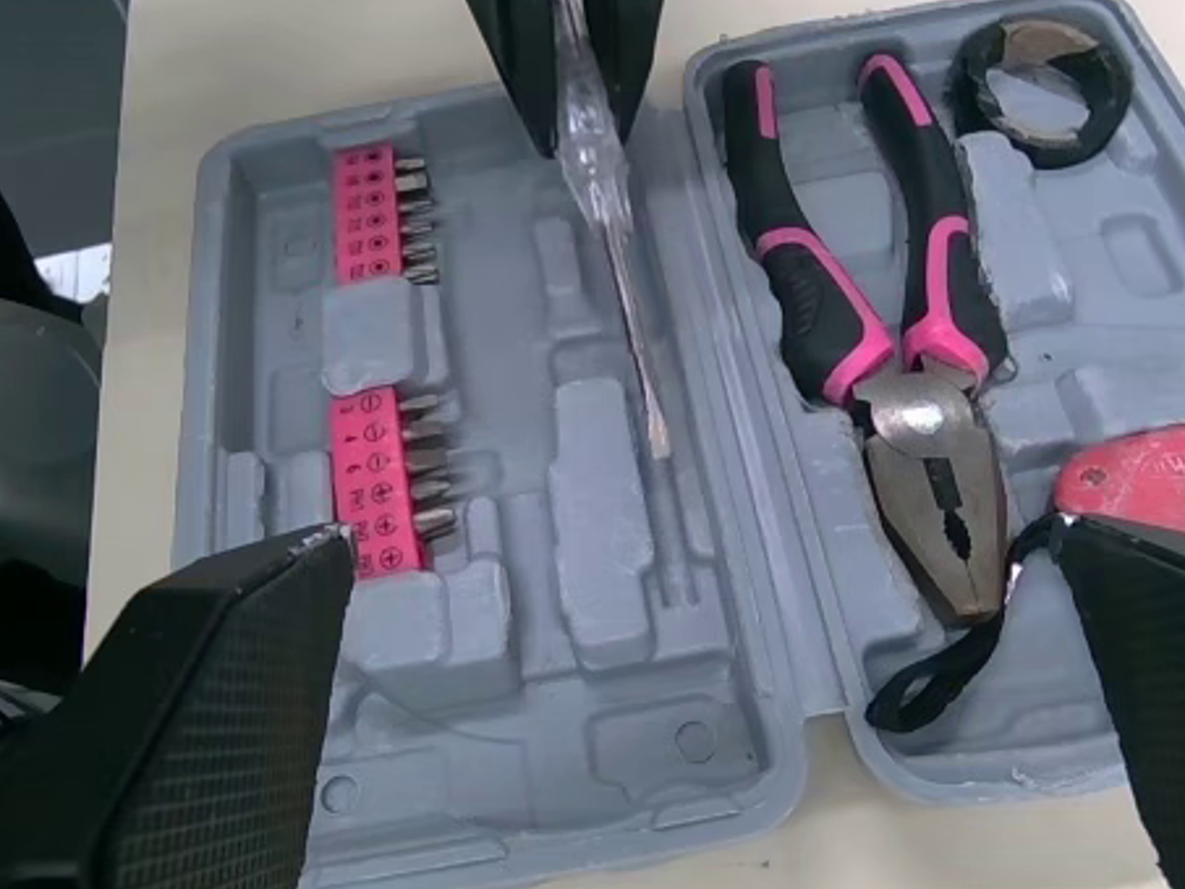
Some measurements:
What is the direct line distance between the small black tape roll near <1016, 45> and the tool case near <587, 694>? I need it in inches. Just the number. 7.7
In the real world, how wide is the small black tape roll near <1016, 45>? I need it in inches. Just the number. 1.7
Which of these is closer to the viewer: the tool case or the small black tape roll near <1016, 45>? tool case
